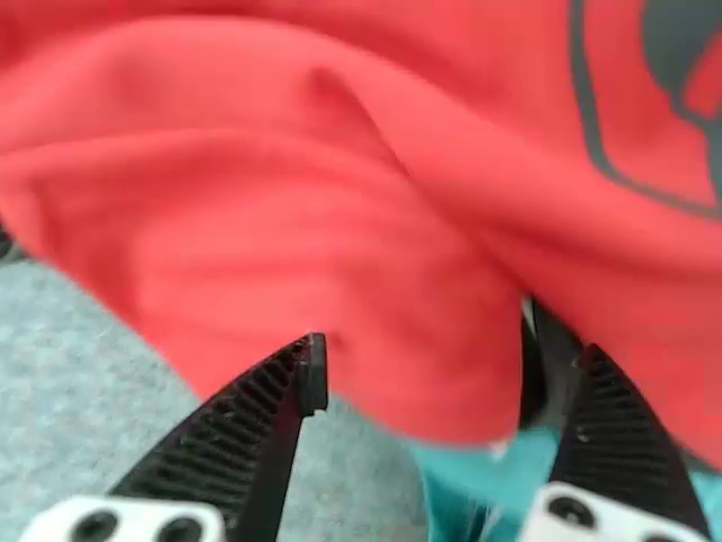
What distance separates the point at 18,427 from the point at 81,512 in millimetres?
144

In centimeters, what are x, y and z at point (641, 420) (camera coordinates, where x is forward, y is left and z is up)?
(9.5, -5.2, -2.7)

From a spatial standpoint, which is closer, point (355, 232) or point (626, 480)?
point (626, 480)

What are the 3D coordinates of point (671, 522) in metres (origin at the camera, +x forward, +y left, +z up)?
(0.073, -0.045, -0.035)

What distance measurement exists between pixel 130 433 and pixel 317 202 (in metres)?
0.115

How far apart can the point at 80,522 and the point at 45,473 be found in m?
0.151

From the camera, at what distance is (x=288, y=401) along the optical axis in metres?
0.110

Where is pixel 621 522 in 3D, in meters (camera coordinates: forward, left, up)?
(0.070, -0.036, -0.034)

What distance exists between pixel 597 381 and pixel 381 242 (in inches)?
2.63

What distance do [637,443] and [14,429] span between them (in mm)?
202

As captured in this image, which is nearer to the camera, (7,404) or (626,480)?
(626,480)

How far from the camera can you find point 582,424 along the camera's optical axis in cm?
9.5

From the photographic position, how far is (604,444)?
0.294 ft

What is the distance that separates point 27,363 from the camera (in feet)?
0.585

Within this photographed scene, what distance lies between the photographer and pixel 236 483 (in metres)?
0.085

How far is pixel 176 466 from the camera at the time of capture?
0.284 feet

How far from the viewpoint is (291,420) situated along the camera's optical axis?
0.368ft

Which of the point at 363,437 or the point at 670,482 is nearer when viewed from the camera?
the point at 670,482

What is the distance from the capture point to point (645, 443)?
89 mm

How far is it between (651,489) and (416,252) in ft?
0.275

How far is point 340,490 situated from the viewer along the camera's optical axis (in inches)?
8.00
